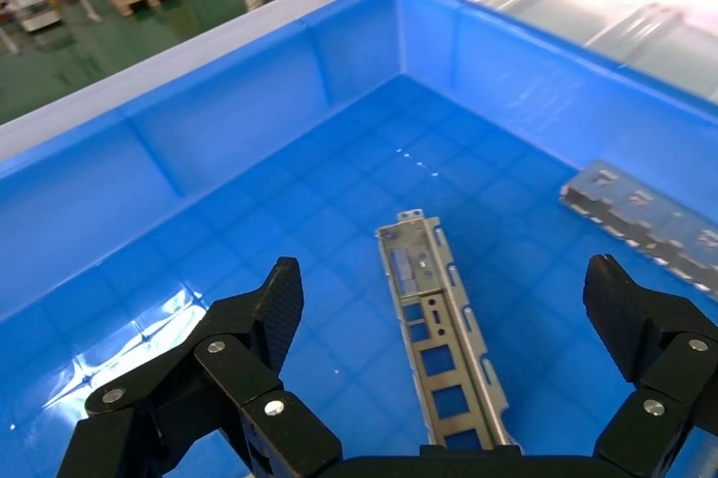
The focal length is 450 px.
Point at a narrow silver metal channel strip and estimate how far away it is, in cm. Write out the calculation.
Pixel: (452, 370)
Edge pixels: (412, 210), (473, 439)
Size in pixels = √((473 - 412)² + (439 - 210)²) = 237 px
Real size ≈ 12.3 cm
Depth = focal length · real size / size in pixels = 450 · 12.3 / 237 = 23.4 cm
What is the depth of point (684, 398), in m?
0.086
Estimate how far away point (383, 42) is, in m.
0.343
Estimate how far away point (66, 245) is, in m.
0.256
